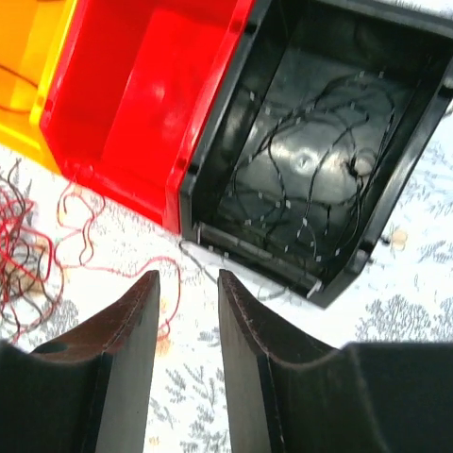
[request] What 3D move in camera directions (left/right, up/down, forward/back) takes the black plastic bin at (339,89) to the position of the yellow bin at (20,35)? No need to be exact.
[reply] 27 centimetres to the left, then 8 centimetres up, then 8 centimetres forward
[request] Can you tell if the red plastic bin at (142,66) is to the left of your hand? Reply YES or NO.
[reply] YES
